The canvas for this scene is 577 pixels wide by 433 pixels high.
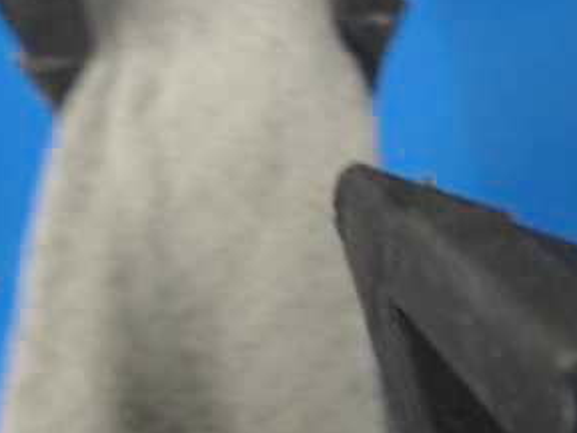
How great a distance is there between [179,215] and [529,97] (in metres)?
0.225

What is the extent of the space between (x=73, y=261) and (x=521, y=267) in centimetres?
10.6

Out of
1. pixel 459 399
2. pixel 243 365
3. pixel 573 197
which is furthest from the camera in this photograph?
pixel 573 197

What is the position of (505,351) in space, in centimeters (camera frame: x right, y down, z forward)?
(1.6, 1.0, 10.2)

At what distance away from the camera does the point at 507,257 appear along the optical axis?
0.110 metres

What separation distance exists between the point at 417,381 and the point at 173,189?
76 millimetres

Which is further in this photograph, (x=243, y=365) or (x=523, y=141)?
(x=523, y=141)

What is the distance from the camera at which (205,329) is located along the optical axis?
194 millimetres

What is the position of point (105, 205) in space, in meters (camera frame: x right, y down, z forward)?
(-0.029, -0.002, 0.204)

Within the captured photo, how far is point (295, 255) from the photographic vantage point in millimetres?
200

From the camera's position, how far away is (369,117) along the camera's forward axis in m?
0.221

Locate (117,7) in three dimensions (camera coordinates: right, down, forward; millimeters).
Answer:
(-31, -37, 230)

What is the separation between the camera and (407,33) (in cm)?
41.8

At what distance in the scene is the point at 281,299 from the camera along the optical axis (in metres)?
0.196

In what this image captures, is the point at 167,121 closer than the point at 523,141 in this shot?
Yes

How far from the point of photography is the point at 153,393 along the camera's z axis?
7.42 inches

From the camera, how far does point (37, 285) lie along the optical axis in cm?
19.9

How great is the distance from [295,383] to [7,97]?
9.48 inches

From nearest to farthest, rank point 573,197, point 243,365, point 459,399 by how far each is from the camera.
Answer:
point 459,399 < point 243,365 < point 573,197

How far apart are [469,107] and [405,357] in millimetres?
269

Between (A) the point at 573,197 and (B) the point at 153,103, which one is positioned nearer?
(B) the point at 153,103

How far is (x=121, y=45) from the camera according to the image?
0.737ft
